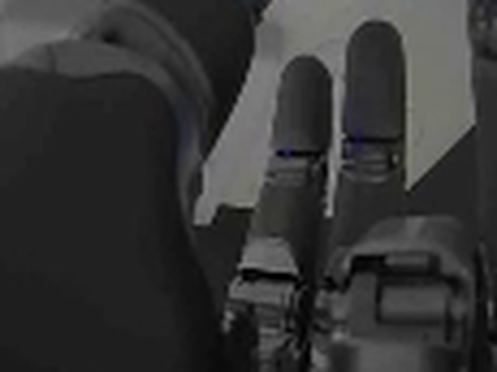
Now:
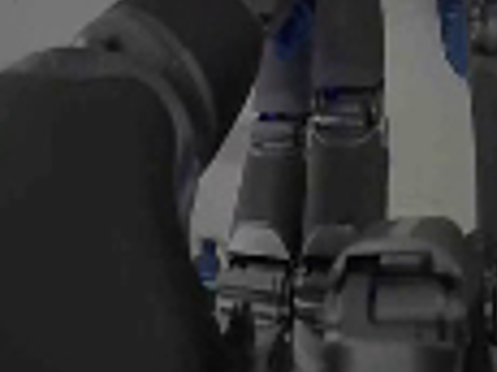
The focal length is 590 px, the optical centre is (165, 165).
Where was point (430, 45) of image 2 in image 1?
out of view
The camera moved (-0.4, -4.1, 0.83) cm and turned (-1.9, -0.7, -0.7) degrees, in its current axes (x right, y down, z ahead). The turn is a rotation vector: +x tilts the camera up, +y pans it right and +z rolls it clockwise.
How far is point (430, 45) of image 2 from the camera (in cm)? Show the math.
Match in image 1: out of view, so can't triangulate
Depth: about 15.4 cm
